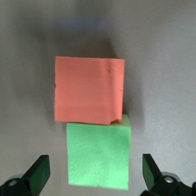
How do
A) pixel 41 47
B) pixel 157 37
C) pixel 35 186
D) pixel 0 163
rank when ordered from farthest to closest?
pixel 0 163 > pixel 41 47 > pixel 157 37 > pixel 35 186

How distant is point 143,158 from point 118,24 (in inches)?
5.87

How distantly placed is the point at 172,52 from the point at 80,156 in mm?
153

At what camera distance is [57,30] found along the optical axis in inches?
7.77

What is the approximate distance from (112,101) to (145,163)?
61 mm

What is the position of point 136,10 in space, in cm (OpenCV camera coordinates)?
(4.5, -10.2, 18.1)

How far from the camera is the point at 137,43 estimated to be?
0.18 m

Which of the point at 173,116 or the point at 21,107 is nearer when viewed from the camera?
the point at 173,116

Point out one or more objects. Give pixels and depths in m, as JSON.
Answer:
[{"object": "orange block", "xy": [88, 90], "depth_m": 0.141}, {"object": "green block", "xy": [98, 155], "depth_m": 0.147}]

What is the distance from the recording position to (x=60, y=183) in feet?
0.72

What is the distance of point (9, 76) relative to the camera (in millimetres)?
215

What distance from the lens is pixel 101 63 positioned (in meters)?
0.14

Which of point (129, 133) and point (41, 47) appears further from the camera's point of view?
point (41, 47)

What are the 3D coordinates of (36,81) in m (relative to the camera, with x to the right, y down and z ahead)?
(-0.079, -0.022, 0.210)

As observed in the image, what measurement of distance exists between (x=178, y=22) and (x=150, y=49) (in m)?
0.04

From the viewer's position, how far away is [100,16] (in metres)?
0.19

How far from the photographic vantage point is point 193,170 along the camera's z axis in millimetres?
191

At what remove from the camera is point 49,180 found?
22.1 centimetres
